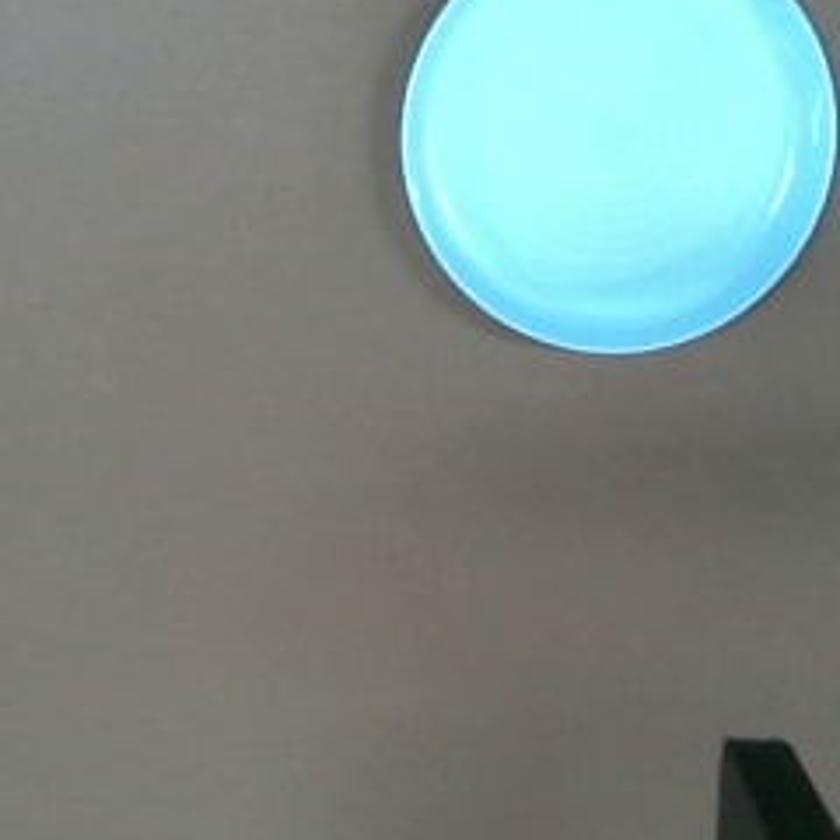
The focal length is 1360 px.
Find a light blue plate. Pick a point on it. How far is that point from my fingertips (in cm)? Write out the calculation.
Where the fingertips would meet: at (318, 815), depth ≈ 16.4 cm
Light blue plate: at (621, 92), depth ≈ 58.7 cm
Ahead = object depth − fingertip depth = 58.7 − 16.4 = 42.3 cm
Right of the fingertips ≈ 10.4 cm
Down from the fingertips ≈ -15.3 cm
Distance = √(ahead² + right² + down²) = √(42.3² + 10.4² + (-15.3)²) = 46.2 cm
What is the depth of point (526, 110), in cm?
58.7
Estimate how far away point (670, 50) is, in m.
0.584
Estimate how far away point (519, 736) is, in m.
0.640
